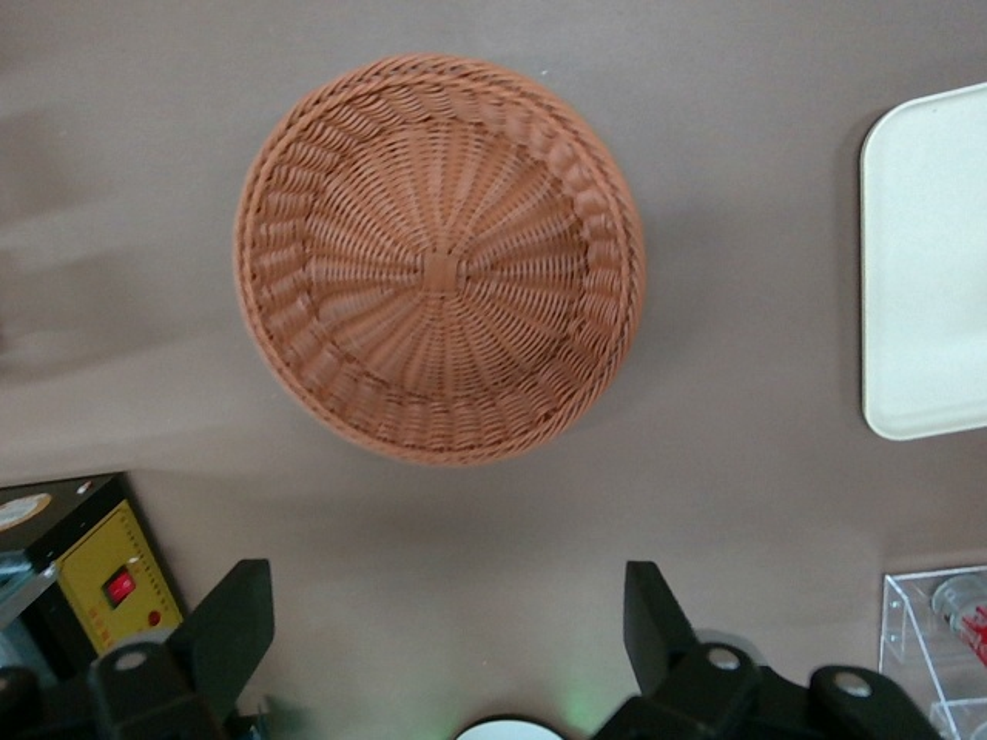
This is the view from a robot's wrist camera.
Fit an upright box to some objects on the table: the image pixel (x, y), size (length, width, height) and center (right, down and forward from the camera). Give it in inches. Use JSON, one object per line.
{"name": "round wicker basket", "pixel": [435, 256], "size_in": [11.1, 11.0, 2.3], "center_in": [-1.5, -2.8, 17.6]}

